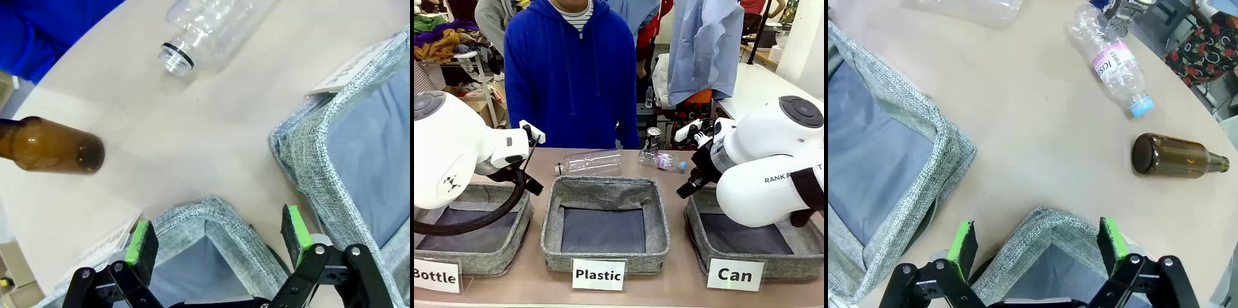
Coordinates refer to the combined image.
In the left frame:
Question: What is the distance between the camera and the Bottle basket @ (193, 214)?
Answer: 0.179 metres.

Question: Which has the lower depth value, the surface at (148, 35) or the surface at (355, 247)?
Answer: The nearer one is the surface at (355, 247).

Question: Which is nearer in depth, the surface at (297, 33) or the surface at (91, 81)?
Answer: The surface at (297, 33) is closest.

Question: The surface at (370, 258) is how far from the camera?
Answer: I'd say 0.076 metres.

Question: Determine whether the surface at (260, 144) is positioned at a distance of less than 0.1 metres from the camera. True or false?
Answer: false

